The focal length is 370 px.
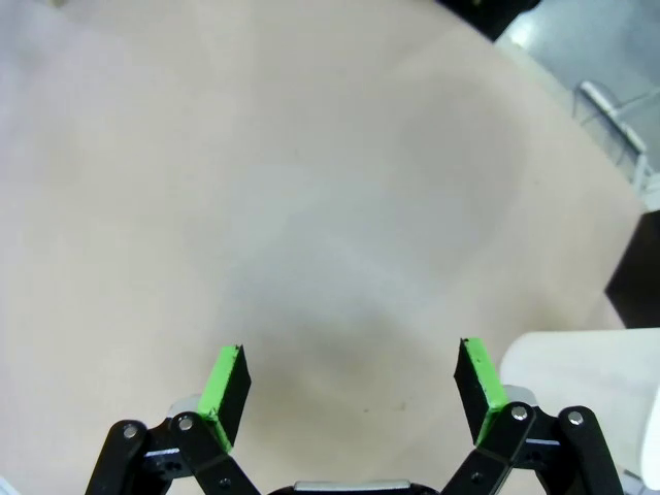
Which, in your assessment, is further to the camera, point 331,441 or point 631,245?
point 631,245

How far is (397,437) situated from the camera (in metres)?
0.25

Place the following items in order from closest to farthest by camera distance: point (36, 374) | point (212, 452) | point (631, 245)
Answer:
1. point (212, 452)
2. point (36, 374)
3. point (631, 245)

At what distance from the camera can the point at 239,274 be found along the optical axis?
0.818 feet

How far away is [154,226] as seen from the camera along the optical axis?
245 mm

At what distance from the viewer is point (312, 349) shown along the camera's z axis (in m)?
0.25

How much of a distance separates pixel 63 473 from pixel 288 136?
1.096 feet

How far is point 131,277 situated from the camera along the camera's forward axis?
0.24 meters

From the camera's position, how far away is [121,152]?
0.807ft

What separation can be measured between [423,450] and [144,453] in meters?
0.23

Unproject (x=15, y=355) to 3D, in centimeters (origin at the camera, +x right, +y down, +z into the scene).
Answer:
(-25.7, 8.2, 22.0)

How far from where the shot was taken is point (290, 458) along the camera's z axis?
0.791 feet

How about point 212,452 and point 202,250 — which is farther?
point 202,250

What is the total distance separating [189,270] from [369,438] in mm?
175

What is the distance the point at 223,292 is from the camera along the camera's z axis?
247mm

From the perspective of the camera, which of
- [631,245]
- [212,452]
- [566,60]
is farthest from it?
[566,60]

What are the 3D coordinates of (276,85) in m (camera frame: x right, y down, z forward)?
(-0.041, -0.130, 0.265)

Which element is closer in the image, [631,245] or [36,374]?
[36,374]

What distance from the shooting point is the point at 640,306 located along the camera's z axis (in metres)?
0.25

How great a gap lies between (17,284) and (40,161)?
0.10 meters

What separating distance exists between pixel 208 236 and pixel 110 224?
7.7 centimetres

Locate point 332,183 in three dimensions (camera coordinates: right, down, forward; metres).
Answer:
(0.002, -0.051, 0.263)

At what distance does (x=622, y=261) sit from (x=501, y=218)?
15.5 centimetres
